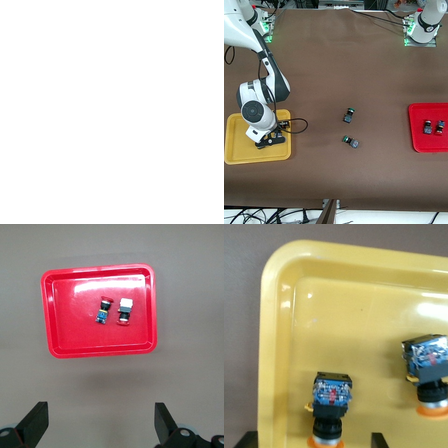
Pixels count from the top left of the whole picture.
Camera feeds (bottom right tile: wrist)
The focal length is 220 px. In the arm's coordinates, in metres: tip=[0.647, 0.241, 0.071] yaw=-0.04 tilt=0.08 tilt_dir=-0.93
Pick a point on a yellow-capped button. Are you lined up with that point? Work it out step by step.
Yellow-capped button: at (330, 407)
Where the gripper would land: (316, 414)
Error right in the image ≈ 0.013 m
Error up in the image ≈ 0.008 m
Image right, in the arm's axes = (cos(yaw), sin(yaw)) = (cos(-0.04), sin(-0.04)) = (0.999, -0.040)
Image up, in the arm's axes = (-sin(yaw), cos(yaw)) = (0.040, 0.999)
Move = error right · image right + error up · image up = 0.013 · (0.999, -0.040) + 0.008 · (0.040, 0.999) = (0.013, 0.007) m
Target = tip + move = (0.647, 0.241) + (0.013, 0.007) = (0.660, 0.248) m
Length of the move = √(0.013² + 0.007²) = 0.015 m
Lined up (within 0.02 m)? 0.015 < 0.02, so yes
